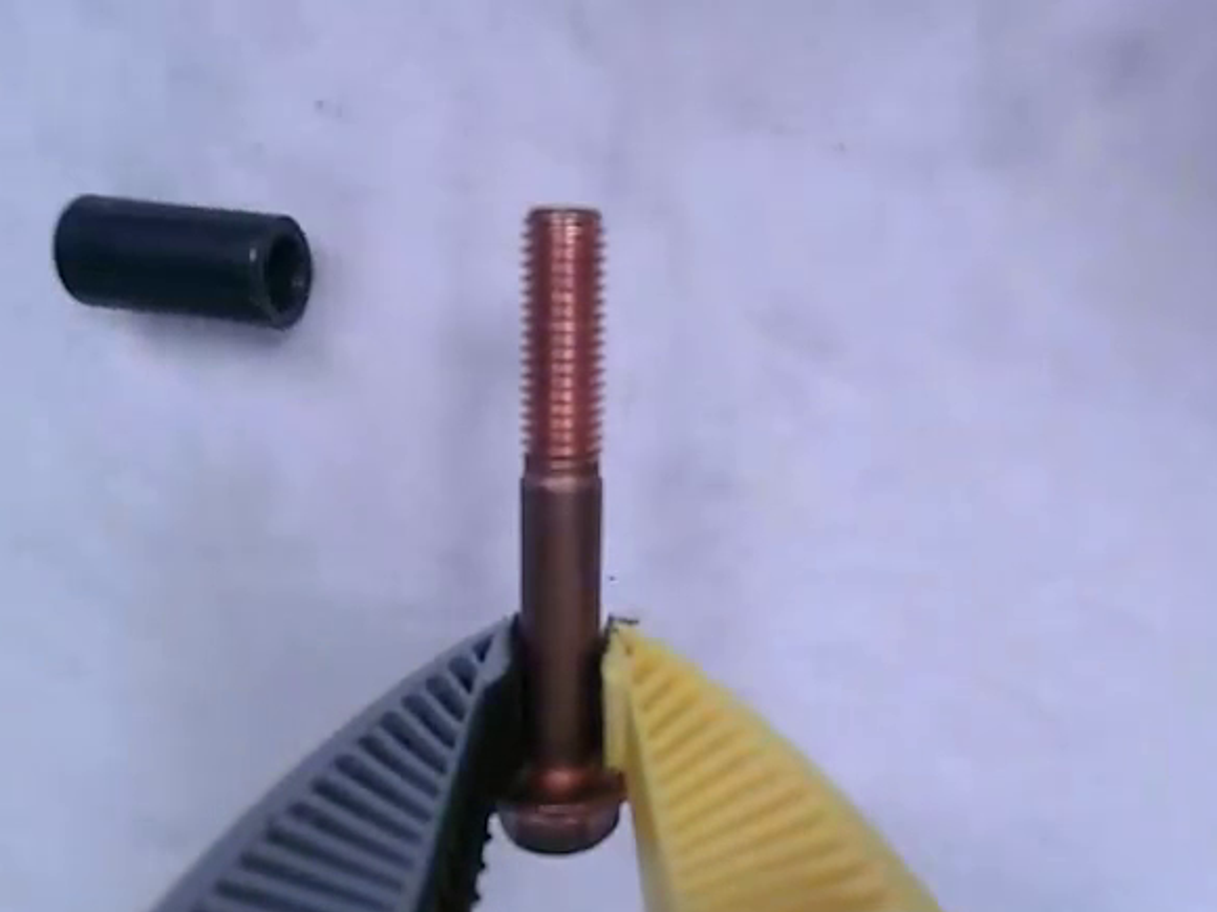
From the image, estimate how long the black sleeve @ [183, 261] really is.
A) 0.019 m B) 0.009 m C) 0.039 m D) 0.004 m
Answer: C
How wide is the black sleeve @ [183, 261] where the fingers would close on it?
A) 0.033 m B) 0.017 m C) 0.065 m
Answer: B
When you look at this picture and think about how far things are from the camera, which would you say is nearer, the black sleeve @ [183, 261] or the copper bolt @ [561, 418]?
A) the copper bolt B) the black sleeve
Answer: A
